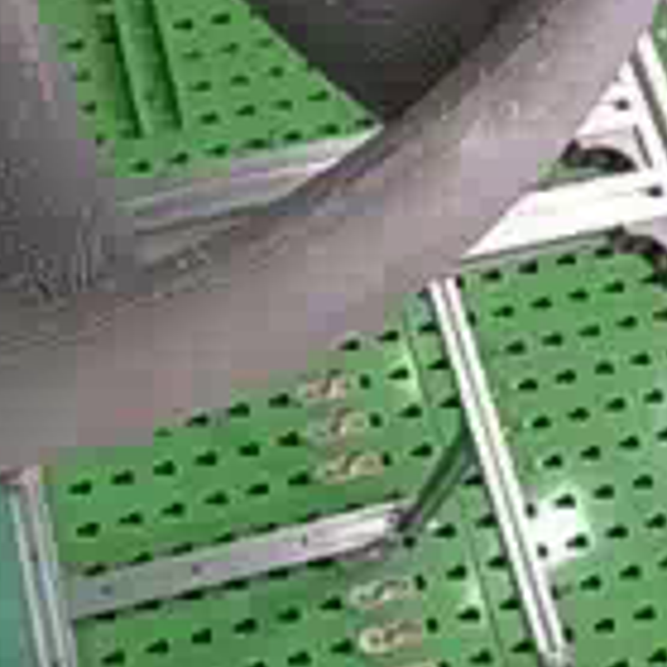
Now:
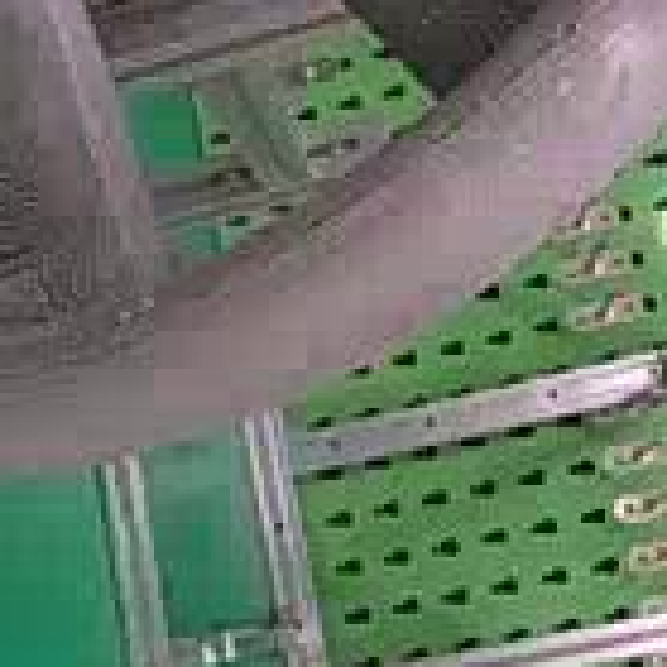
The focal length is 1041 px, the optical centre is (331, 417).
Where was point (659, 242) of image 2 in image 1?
[394, 406]
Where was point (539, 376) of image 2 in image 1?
[293, 524]
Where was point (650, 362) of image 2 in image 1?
[387, 511]
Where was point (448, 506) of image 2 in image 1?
[214, 642]
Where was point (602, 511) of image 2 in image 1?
[349, 642]
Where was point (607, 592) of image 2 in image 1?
out of view
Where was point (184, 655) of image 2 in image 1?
out of view
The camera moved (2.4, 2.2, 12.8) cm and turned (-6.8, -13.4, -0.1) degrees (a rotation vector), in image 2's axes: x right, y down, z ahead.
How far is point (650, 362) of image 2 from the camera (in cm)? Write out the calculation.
Match in image 1: (387, 511)
Lens distortion: small
Without the rotation = (387, 511) rotated by (6.8, 13.4, 0.1) degrees = (638, 388)
Disparity in y = 388 - 362 = 26 px
Pixels from centre = 388 - 417 = -29 px
Depth = (focal length * move down - pixels from centre * move ahead) / disparity = (1041 * 2.2 - (-29) * 12.8) / 26 = (2290.2 - (-371.2)) / 26 = 2661.4 / 26 = 102.4 cm
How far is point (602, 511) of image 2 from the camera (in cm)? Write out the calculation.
Match in image 1: (349, 642)
Lens distortion: small
Without the rotation = (349, 642) rotated by (6.8, 13.4, 0.1) degrees = (595, 520)
Disparity in y = 520 - 511 = 9 px, too small to triangulate
Depth by eye ~ 102.5 cm
